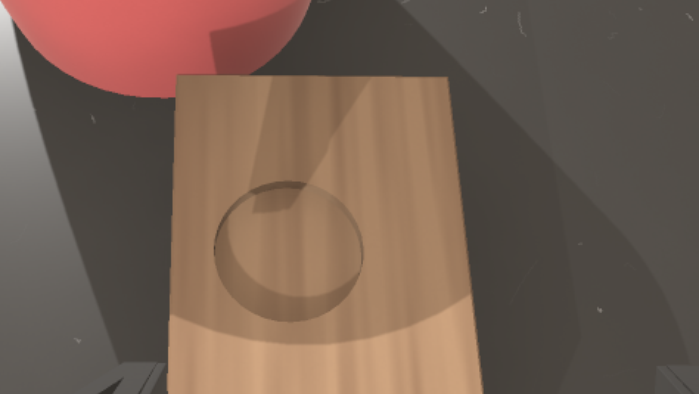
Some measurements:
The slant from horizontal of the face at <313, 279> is 0 deg.
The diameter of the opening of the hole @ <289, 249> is 3.0 cm.
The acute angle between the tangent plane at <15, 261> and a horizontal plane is 0 deg.
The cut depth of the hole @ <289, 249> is 0.4 cm.
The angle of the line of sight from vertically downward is 24 deg.
